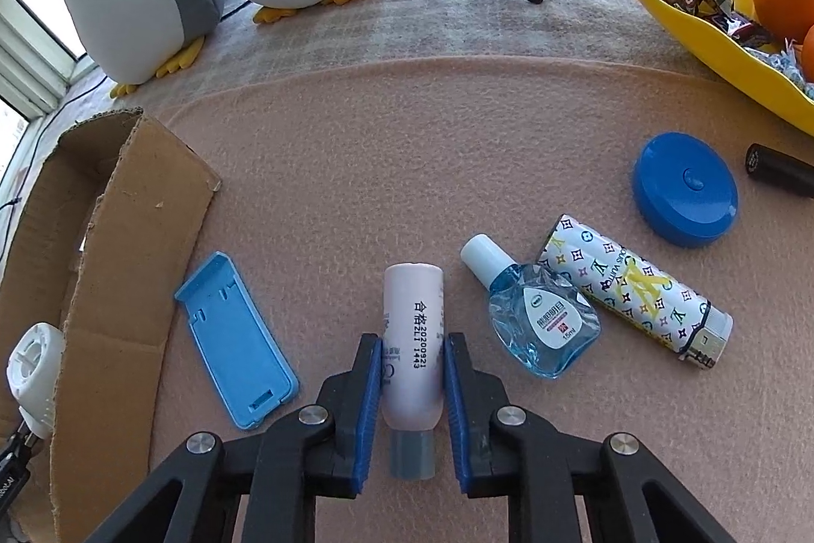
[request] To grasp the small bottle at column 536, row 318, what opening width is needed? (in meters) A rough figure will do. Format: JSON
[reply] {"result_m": 0.03}
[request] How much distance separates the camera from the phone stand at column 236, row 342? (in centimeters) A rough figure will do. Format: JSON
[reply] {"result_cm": 15}
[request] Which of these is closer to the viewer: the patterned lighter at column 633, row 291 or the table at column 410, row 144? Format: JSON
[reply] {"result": "patterned lighter"}
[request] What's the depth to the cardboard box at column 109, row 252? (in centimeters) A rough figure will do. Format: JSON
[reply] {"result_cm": 12}
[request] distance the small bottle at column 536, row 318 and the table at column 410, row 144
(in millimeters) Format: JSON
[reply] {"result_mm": 97}
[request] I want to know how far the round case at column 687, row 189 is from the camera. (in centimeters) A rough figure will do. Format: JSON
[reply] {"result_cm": 12}
